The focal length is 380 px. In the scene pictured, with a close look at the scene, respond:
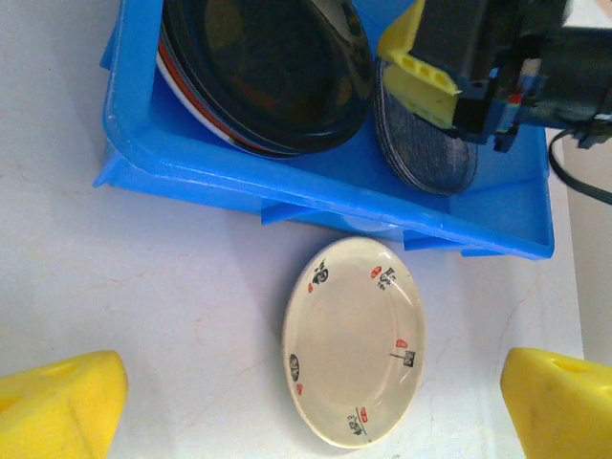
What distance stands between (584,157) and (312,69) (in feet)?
2.29

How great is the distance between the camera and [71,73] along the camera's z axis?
193 millimetres

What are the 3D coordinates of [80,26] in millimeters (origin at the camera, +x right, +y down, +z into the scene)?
(-121, -109, 199)

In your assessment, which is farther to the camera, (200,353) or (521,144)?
(521,144)

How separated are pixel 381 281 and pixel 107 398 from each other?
254 millimetres

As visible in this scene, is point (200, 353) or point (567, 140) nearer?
point (200, 353)

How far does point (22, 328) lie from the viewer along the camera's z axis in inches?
6.57

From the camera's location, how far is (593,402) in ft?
0.21

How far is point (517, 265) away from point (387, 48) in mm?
394

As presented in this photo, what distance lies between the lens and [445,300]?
0.38 m

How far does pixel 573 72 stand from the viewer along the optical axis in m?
0.20

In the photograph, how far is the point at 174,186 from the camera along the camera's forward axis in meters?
0.19

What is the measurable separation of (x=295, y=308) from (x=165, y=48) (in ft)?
0.56

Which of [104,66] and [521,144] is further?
[521,144]

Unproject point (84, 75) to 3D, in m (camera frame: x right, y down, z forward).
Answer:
(-0.118, -0.082, 0.197)

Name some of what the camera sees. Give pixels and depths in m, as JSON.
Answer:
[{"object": "beige plate", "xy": [354, 354], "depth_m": 0.289}]

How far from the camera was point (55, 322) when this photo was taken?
0.17m

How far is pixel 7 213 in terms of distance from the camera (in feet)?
0.56
